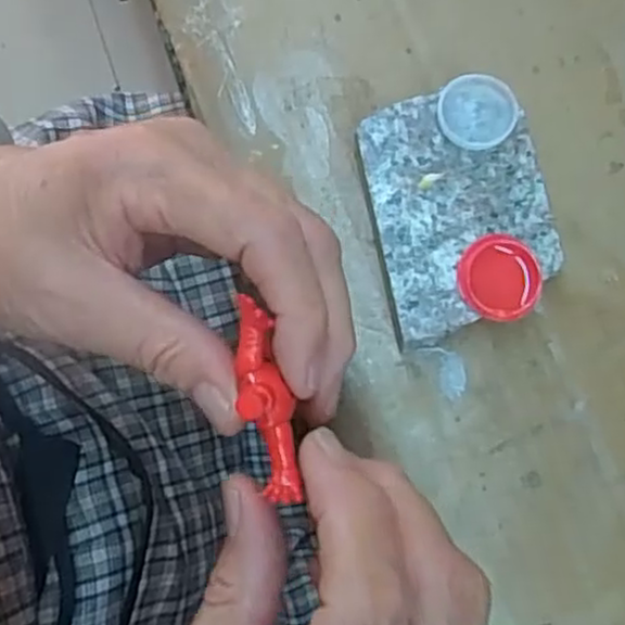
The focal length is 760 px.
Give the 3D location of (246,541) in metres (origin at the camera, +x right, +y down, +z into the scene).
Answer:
(-0.016, 0.055, 0.193)

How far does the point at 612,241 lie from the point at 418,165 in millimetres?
79

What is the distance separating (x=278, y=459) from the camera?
194 millimetres

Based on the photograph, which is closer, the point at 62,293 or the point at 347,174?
the point at 62,293

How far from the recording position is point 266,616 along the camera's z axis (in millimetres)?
191

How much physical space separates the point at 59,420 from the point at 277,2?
0.637 ft

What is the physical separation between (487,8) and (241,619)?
9.08 inches

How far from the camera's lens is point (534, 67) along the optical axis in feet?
0.928

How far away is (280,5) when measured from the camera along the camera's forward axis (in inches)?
11.29

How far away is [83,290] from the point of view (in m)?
0.201

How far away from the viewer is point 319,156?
282 mm

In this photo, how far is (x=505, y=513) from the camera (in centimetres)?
26.8

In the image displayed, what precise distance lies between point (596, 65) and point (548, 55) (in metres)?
0.019

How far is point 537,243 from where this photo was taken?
0.845 feet

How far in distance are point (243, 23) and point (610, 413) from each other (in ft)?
0.650

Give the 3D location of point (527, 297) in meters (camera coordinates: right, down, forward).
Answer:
(0.071, -0.005, 0.250)

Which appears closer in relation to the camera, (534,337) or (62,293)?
(62,293)

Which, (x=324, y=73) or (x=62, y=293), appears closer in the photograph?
(x=62, y=293)

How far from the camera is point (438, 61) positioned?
0.286 m

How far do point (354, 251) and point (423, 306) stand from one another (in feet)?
0.118

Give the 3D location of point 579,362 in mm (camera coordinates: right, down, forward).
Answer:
(95, 17, 272)
